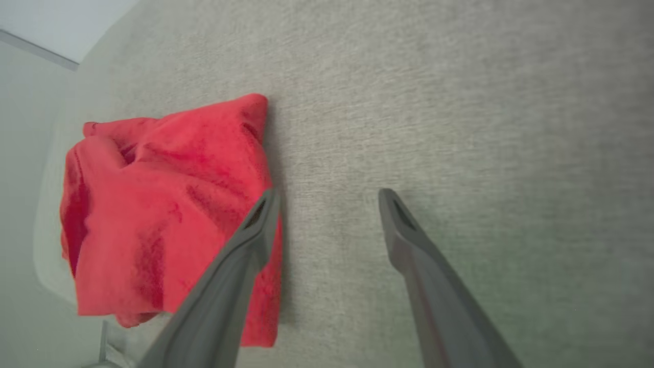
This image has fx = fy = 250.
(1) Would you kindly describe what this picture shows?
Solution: A crumpled red cloth lies on a grey fabric-covered surface, with two dark gripper fingers reaching in from the bottom of the view.
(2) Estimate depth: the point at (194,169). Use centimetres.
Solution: 16.2
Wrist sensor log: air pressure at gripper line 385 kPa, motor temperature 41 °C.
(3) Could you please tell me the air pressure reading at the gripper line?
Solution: The air pressure at the gripper line is 385 kPa.
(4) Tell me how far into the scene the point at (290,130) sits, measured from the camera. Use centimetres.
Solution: 15.2
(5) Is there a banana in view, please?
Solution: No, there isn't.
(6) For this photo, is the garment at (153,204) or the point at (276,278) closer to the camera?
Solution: point at (276,278)
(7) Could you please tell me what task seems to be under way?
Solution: Handling or folding a cloth
